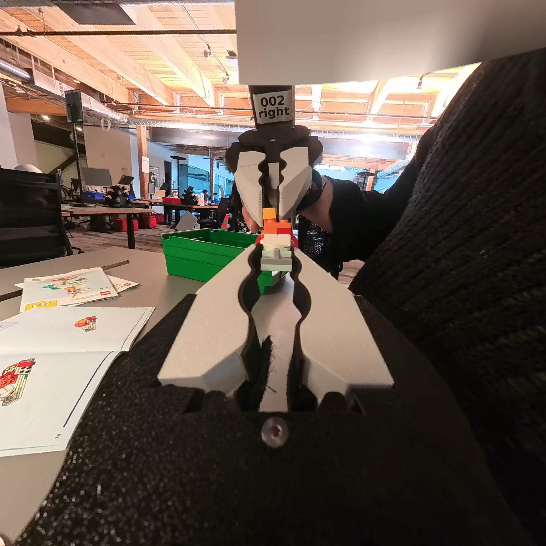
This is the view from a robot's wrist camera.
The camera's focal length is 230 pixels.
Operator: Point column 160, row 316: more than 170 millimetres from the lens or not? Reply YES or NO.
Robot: YES.
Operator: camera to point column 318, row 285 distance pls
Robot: Around 101 millimetres.
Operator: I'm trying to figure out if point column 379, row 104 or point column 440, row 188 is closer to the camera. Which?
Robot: Point column 440, row 188.
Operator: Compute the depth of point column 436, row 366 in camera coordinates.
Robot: Around 152 millimetres.
